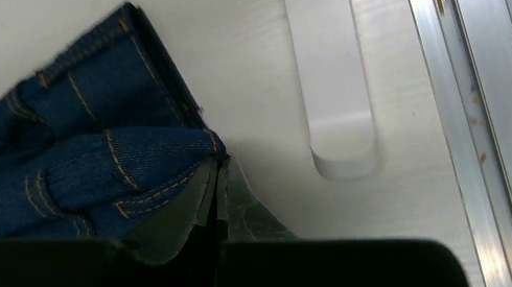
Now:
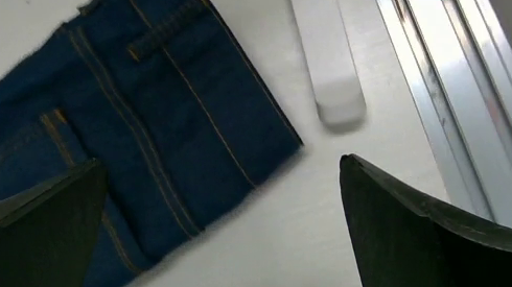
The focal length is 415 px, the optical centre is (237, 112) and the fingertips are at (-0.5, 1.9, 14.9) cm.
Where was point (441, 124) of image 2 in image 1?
[480, 165]
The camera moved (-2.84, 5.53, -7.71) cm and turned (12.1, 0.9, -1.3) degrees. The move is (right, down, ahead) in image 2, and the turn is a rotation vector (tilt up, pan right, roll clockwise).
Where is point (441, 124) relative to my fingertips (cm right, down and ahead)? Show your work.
Same point in image 1: (480, 165)
Lens distortion: small
Corrected for the turn = (480, 165) rotated by (-12.1, -0.9, 1.3) degrees = (481, 263)
Disparity in y = 263 - 124 = 139 px
Pixels from centre = 263 - 112 = 151 px
Depth = (focal length · move down - pixels from centre · move ahead) / disparity = (415 · 5.53 - 151 · (-7.71)) / 139 = (2294.95 - (-1164.21)) / 139 = 3459.16 / 139 = 24.9 cm
Right of the camera = (x - centre x) · depth / focal length = (441 - 237) · 24.9 / 415 = 12.2 cm
Down from the camera = (y - centre y) · depth / focal length = (124 - 112) · 24.9 / 415 = 0.7 cm
Offset = (right, down, depth) - fingertips = (12.2, 0.7, 24.9) - (-0.5, 1.9, 14.9) = (12.7, -1.2, 10.0) cm
Between the fingers? no
